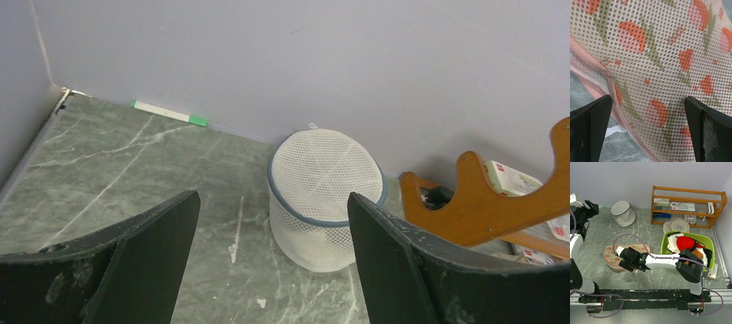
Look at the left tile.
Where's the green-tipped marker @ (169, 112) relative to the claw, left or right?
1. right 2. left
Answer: 2
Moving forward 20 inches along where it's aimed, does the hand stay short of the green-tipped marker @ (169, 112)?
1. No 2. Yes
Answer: 1
